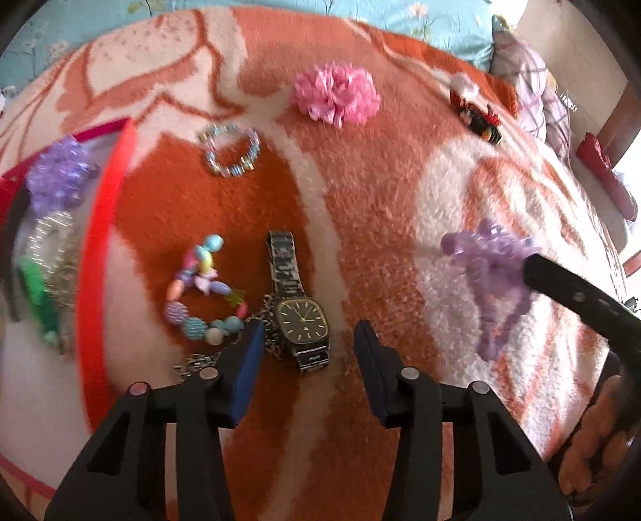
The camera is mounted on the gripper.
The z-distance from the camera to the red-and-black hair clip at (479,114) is 9.6 inches.
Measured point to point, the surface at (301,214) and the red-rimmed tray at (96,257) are 5.4 inches apart.
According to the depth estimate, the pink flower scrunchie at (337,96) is 7.4 inches from the camera.
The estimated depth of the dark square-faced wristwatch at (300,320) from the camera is 5.0 inches.
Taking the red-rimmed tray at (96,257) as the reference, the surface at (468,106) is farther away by 5.7 inches.
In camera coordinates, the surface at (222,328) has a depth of 5.0 inches.
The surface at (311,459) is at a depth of 3.9 inches.
